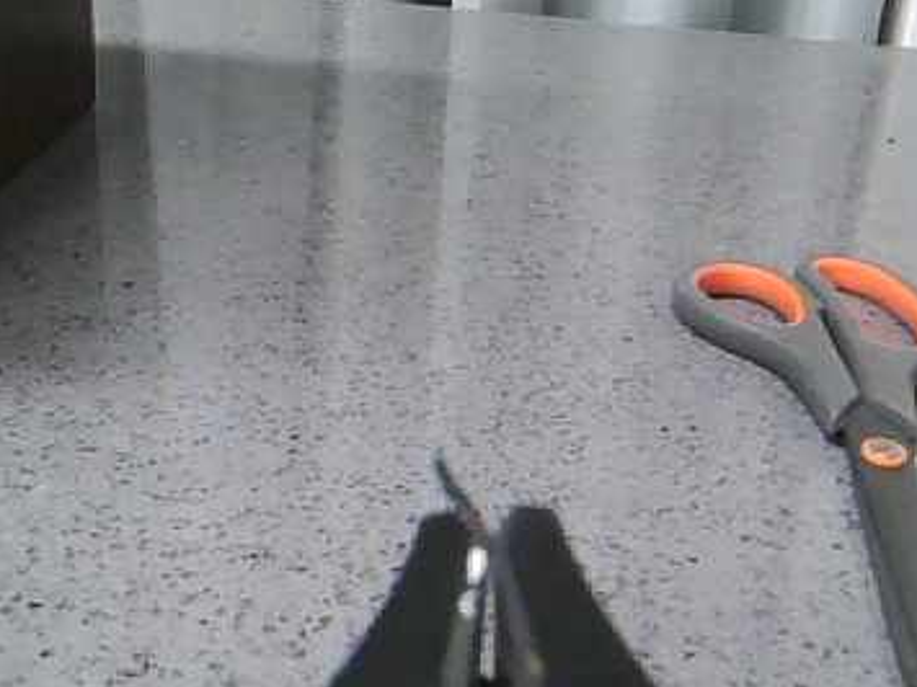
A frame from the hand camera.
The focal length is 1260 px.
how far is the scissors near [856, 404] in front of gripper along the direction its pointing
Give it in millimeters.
191 mm or so.

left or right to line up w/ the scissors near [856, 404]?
Looks like right.

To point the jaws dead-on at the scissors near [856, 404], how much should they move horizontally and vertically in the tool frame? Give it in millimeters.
It's 94 mm to the right and 79 mm down in the gripper's frame.

